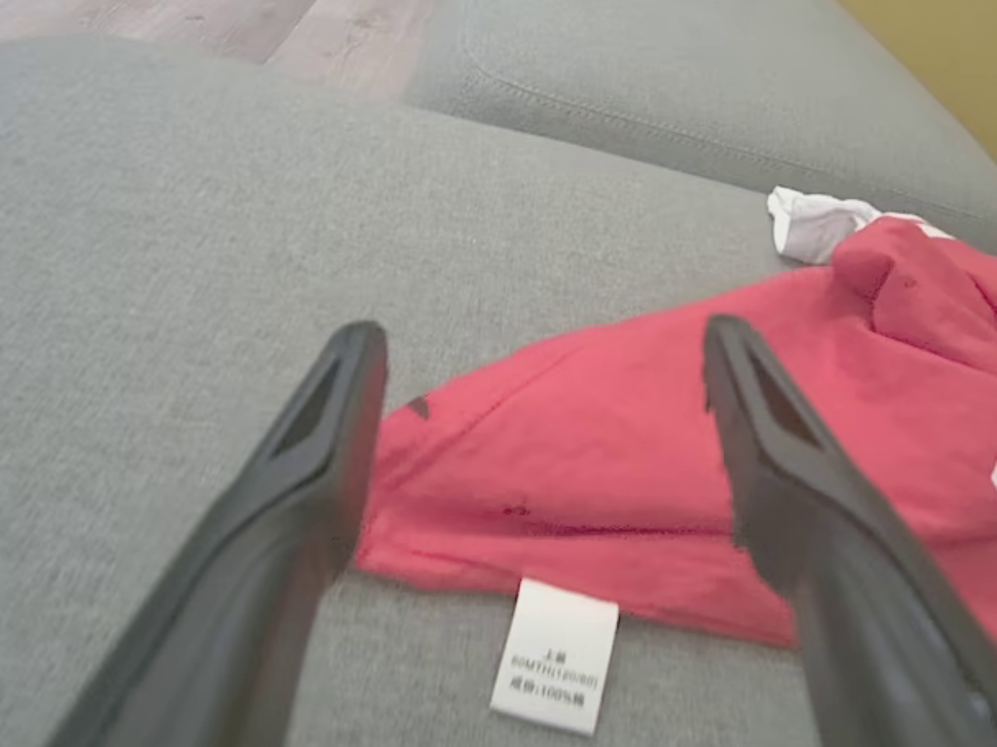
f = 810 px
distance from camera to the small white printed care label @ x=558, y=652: 0.196 meters
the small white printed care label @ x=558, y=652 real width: 0.025 meters
